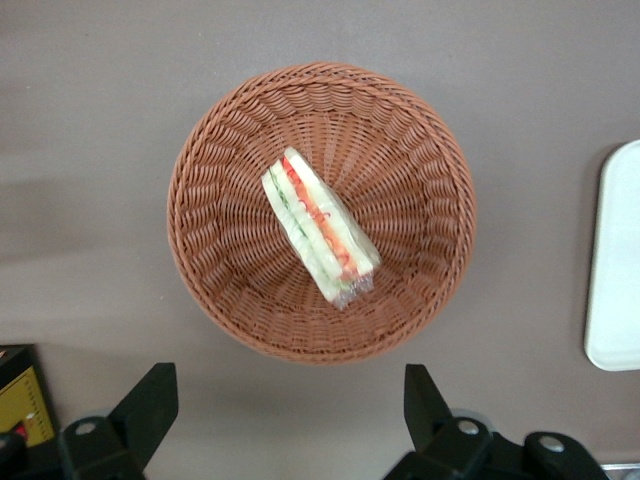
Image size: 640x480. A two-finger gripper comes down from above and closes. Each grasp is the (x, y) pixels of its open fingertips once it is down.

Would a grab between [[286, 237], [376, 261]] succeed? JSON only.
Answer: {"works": false, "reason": "slips"}

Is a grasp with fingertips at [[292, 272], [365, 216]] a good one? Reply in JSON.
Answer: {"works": true}

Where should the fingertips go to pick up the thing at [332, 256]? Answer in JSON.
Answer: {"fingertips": [[295, 264], [357, 219]]}

